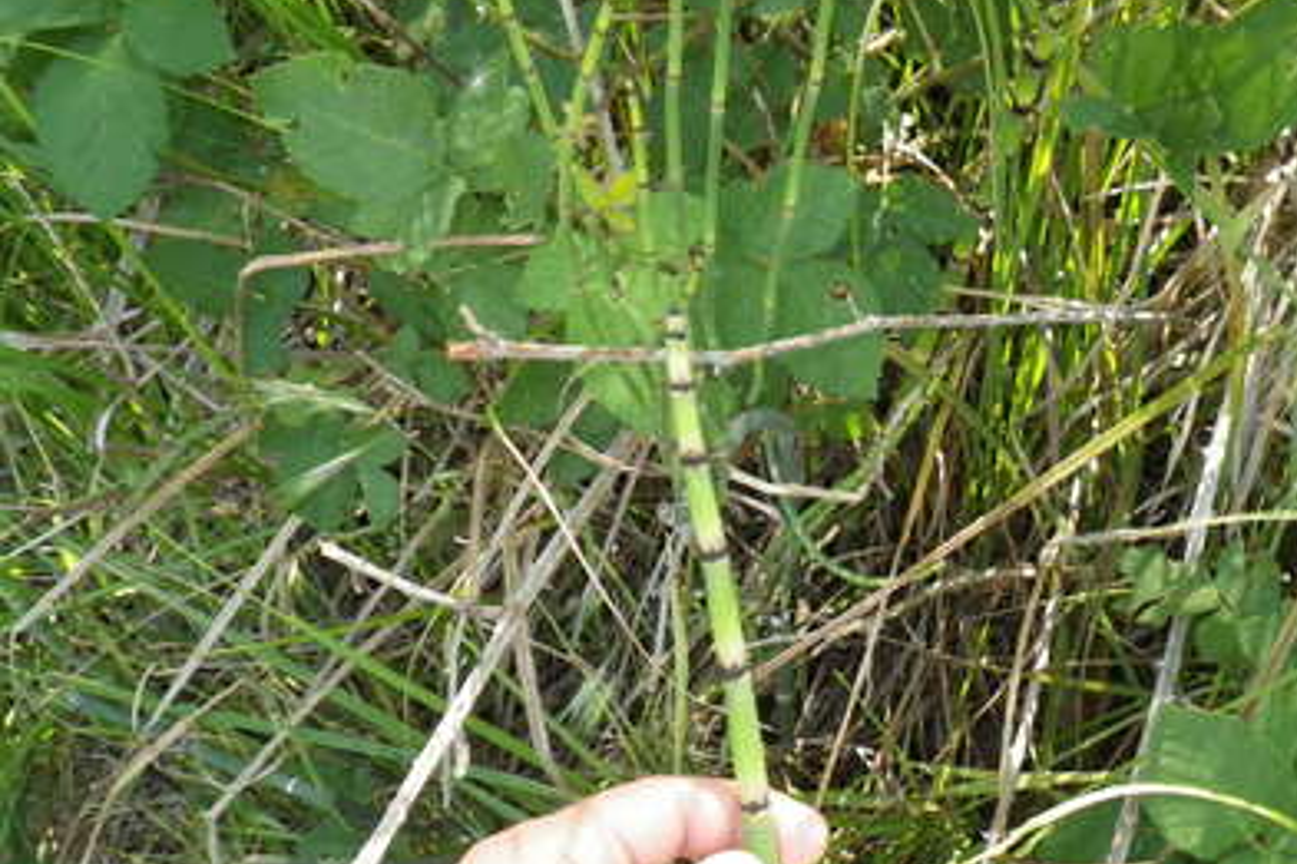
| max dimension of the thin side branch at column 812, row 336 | 22.3 cm |
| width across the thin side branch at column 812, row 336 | 0.4 cm |
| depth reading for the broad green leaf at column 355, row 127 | 84.9 cm |
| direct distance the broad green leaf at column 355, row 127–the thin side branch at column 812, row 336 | 16.4 cm |
